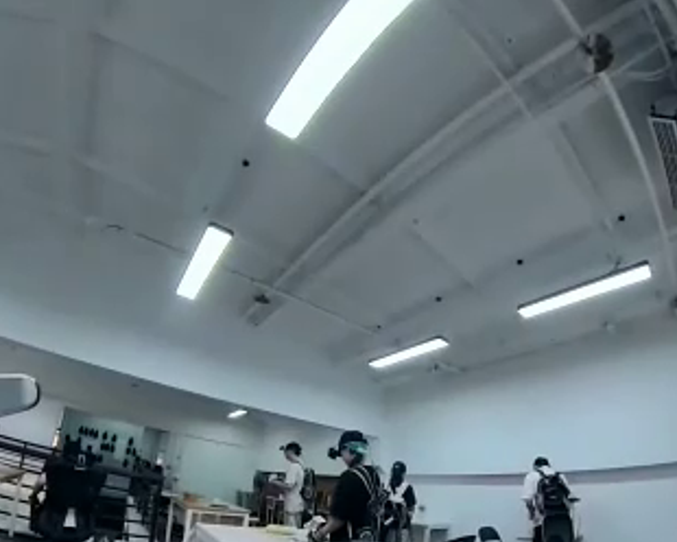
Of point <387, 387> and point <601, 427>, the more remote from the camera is point <387, 387>.
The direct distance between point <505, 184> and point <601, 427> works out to 2.93 metres.
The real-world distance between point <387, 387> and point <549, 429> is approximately 3.14 metres.
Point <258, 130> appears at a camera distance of 2.74 metres.
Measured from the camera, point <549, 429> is 3.34 metres away.
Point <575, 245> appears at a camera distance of 2.95 metres.
